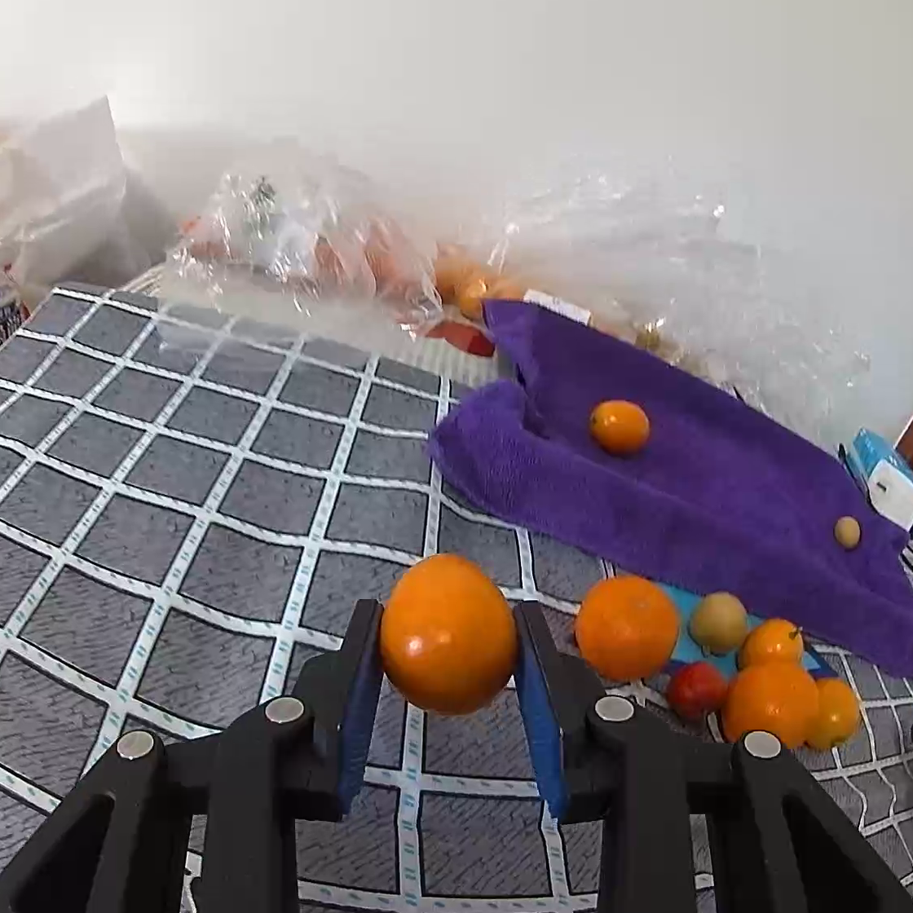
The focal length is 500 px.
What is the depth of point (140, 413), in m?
0.195
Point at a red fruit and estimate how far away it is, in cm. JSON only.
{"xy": [697, 690], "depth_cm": 15.7}
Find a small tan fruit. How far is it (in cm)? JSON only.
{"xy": [845, 532], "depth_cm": 30.4}
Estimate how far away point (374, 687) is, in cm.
9.7
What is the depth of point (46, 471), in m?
0.152
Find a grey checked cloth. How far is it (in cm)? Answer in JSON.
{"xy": [146, 542], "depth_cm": 15.0}
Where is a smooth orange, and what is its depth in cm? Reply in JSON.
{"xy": [447, 655], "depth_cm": 9.8}
